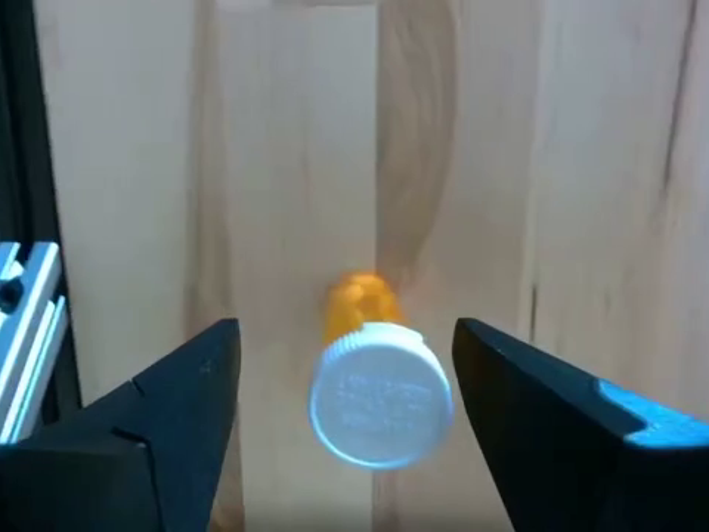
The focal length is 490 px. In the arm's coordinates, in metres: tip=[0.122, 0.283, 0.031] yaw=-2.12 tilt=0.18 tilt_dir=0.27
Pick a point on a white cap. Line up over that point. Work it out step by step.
White cap: pixel (383, 399)
Spot straight below the gripper: (361, 350)
Gap right in the image ≈ 0.005 m
Gap up in the image ≈ 0.003 m
Image right, in the arm's axes = (cos(yaw), sin(yaw)) = (cos(-2.12), sin(-2.12)) = (-0.522, -0.853)
Image up, in the arm's axes = (-sin(yaw), cos(yaw)) = (0.853, -0.522)
Move = gap right × image right + gap up × image up = 0.005 × (-0.522, -0.853) + 0.003 × (0.853, -0.522) = (0.000, -0.006) m
New position = tip + move = (0.122, 0.283) + (0.000, -0.006) = (0.122, 0.277) m
Distance to move = √(0.000² + (-0.006)²) = 0.006 m
Lined up before moving (within 0.02 m)? 0.006 < 0.02, so yes
